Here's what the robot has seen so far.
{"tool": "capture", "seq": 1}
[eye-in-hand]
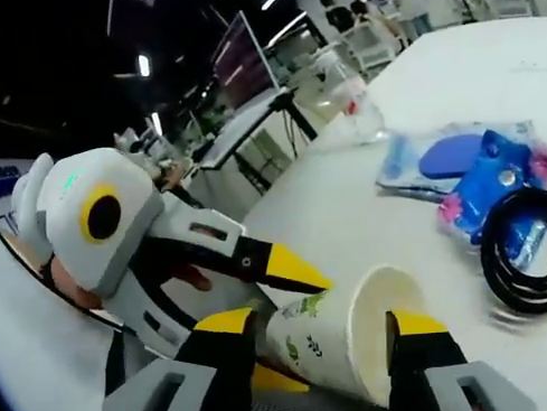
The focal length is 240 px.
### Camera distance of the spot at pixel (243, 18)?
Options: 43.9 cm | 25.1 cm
43.9 cm

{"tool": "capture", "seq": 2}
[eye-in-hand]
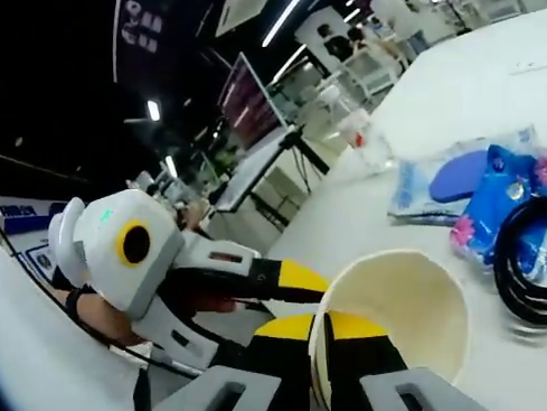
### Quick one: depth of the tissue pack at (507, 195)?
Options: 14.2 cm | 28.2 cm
14.2 cm

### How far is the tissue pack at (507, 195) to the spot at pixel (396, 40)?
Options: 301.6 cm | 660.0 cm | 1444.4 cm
301.6 cm

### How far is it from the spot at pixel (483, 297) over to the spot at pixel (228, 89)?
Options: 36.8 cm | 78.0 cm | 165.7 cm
78.0 cm

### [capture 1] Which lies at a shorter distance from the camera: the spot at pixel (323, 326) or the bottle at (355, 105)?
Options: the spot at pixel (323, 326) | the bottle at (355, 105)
the spot at pixel (323, 326)

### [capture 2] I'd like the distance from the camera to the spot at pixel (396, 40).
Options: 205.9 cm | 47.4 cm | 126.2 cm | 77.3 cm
205.9 cm

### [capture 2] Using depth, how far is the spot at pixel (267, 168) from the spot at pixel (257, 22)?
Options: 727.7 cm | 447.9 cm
447.9 cm

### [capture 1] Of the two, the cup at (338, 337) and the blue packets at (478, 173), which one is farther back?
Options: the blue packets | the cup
the blue packets

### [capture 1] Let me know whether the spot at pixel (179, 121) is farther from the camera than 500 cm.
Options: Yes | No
No

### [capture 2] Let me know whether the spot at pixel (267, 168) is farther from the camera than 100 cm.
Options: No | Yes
No

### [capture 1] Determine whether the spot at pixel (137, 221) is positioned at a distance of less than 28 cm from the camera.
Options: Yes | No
Yes

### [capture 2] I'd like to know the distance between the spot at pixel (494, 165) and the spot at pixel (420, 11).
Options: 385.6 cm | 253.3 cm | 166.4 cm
385.6 cm

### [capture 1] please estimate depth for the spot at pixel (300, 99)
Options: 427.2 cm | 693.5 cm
427.2 cm

